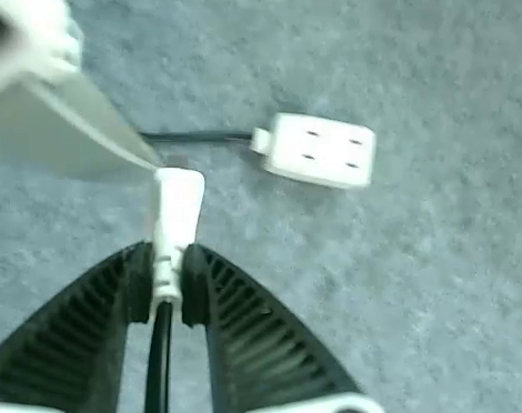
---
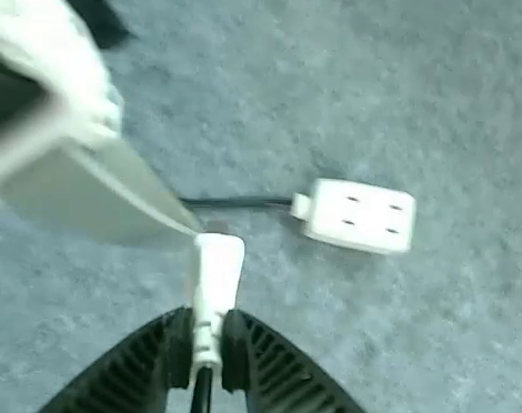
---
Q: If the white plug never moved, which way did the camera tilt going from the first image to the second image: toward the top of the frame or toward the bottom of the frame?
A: toward the top of the frame
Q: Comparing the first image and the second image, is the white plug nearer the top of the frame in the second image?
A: no
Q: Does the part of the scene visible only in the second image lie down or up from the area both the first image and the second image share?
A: up
